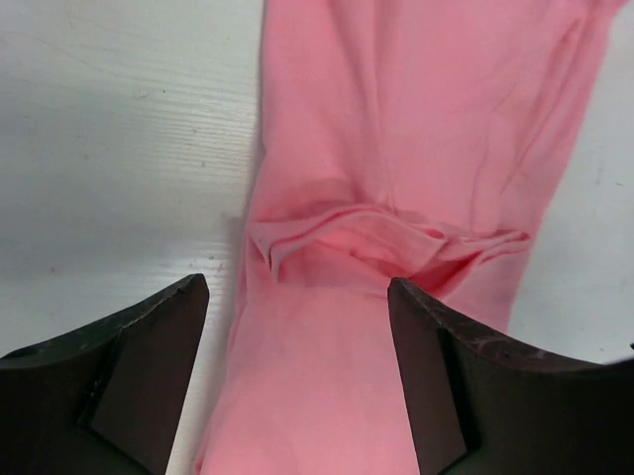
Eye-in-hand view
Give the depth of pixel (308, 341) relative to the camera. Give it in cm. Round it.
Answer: About 24 cm.
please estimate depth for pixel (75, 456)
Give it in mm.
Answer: About 74 mm.
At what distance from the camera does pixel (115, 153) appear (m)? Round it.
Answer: About 0.18 m.
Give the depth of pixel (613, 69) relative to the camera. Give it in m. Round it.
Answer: About 0.30 m.
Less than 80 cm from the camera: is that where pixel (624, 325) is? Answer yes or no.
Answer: Yes.
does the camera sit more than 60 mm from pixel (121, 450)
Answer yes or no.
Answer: Yes.
